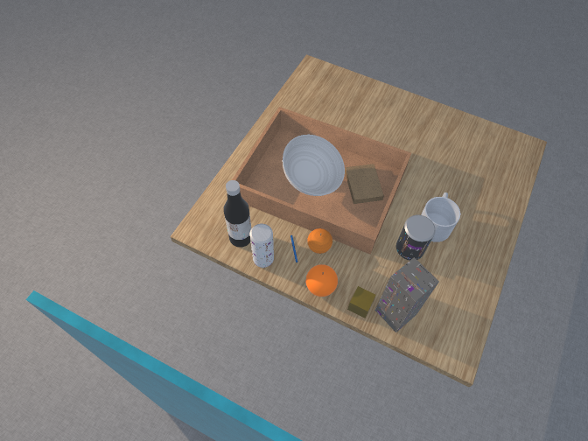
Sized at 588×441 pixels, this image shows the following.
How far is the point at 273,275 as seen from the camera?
1.18 m

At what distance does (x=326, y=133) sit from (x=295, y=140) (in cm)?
15.9

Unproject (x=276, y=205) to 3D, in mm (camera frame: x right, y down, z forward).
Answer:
(-45, -40, 1220)

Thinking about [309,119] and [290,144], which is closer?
[290,144]

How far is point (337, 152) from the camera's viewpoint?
1.27 metres

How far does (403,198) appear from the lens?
1.31 m

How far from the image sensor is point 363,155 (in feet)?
4.50

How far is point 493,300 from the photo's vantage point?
1.16m

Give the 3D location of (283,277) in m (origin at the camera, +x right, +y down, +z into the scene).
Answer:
(-0.027, 0.142, 1.179)

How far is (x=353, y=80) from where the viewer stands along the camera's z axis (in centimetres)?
154.1

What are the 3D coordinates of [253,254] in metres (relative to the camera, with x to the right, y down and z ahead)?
(-0.098, 0.081, 1.150)

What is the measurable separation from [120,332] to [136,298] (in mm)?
157

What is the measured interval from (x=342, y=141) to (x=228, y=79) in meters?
1.61

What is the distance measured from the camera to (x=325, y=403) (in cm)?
185.6

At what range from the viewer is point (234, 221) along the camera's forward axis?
111.1 centimetres

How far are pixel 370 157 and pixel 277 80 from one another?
1.57 m

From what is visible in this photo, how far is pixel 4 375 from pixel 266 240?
1467 mm

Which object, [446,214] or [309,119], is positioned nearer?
[446,214]

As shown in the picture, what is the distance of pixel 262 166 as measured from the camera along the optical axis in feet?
4.43

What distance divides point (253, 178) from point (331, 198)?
8.83 inches
